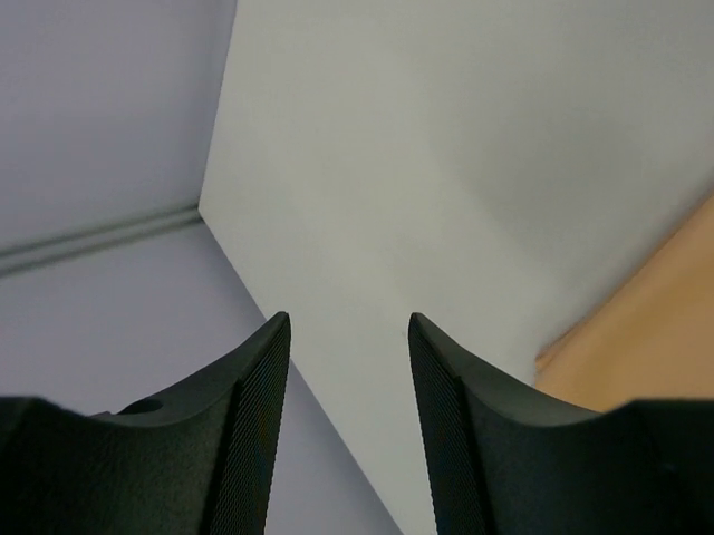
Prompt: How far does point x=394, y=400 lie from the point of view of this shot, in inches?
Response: 16.7 inches

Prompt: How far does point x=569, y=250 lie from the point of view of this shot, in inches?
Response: 9.8 inches

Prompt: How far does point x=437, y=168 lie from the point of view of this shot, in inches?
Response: 11.8 inches

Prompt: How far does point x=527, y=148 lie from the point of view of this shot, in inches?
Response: 9.8 inches

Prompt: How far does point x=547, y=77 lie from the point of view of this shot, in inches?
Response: 9.0 inches

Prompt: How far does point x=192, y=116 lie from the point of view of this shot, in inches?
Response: 19.9 inches

